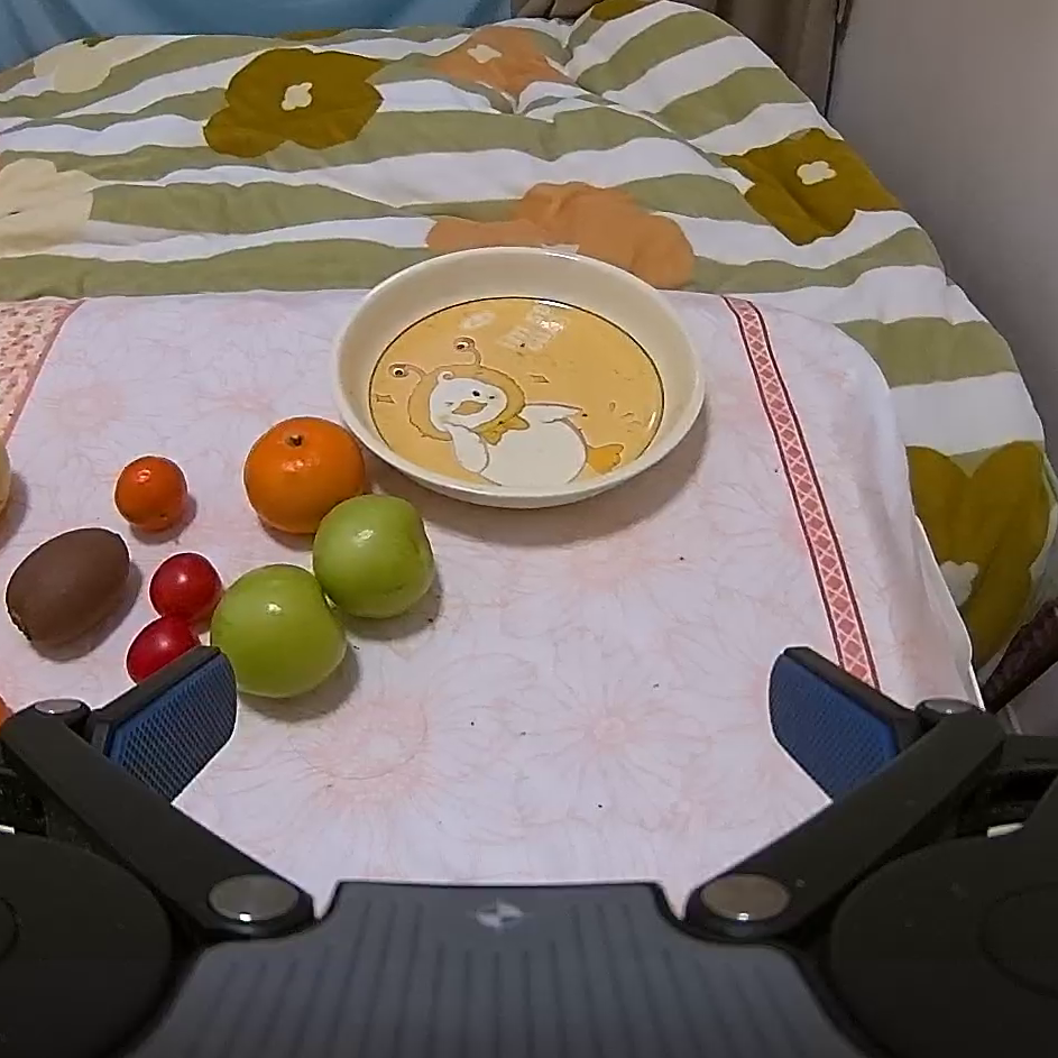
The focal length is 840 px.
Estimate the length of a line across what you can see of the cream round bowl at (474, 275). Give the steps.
Physical size ≈ 19.6 cm
Edge pixels: (333, 378), (701, 378)
Size in pixels = 701 - 333 = 368 px
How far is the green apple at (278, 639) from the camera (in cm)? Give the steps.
Physical size ≈ 5.4 cm
Edge pixels: (243, 574), (307, 691)
Size in pixels = √((307 - 243)² + (691 - 574)²) = 133 px
Distance from the camera = focal length × physical size / size in pixels = 840 × 5.4 / 133 = 34.1 cm
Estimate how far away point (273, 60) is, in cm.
109.8
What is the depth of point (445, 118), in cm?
97.2
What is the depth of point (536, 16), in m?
1.343
